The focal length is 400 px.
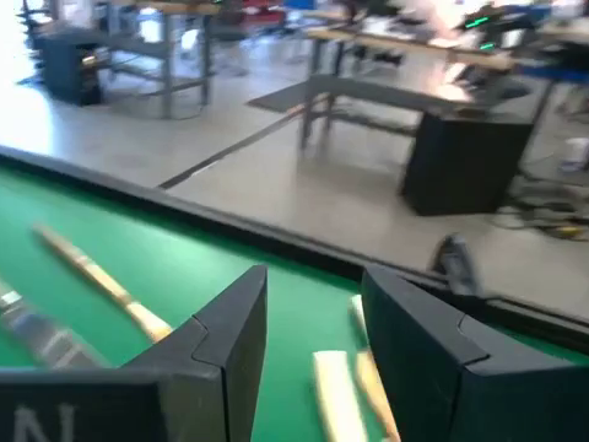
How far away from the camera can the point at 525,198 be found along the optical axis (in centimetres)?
262.5

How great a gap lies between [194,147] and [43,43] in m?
1.642

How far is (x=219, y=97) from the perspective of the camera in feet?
12.540

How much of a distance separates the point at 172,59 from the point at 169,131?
61.5 centimetres

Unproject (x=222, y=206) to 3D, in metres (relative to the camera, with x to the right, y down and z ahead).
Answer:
(-0.381, -0.075, 2.110)

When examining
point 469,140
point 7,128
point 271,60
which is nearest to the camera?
point 469,140

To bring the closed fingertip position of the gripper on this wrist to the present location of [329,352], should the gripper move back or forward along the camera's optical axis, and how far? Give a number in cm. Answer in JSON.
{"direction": "forward", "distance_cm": 13.1}

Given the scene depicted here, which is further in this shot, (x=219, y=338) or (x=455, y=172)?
(x=455, y=172)

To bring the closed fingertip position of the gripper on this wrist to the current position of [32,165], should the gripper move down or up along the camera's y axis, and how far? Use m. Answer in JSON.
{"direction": "up", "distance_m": 0.076}

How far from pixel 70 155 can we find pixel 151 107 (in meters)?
1.119

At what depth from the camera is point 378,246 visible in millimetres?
1963

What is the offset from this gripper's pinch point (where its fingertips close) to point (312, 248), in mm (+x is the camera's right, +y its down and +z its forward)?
(6, 5, 231)

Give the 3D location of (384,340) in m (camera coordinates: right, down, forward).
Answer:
(0.021, 0.028, 0.095)

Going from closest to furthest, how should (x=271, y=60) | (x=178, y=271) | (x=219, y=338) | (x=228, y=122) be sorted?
(x=219, y=338) < (x=178, y=271) < (x=228, y=122) < (x=271, y=60)

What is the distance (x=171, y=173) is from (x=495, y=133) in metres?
1.800

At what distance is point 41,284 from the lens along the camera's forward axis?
27.7 cm

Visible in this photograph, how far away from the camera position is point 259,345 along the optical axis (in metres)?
0.084

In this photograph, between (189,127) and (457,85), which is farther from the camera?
(189,127)

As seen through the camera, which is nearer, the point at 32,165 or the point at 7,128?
the point at 32,165

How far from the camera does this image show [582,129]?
3.802m

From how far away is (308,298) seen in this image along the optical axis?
11.90 inches

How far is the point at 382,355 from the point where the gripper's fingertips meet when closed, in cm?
2.2

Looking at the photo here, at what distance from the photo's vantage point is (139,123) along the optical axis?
300.4cm

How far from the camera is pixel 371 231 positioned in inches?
81.98

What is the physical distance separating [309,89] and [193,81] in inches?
48.14

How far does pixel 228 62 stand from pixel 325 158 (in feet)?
9.969

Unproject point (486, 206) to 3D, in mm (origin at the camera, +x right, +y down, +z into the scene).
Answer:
(1140, -84, 2377)
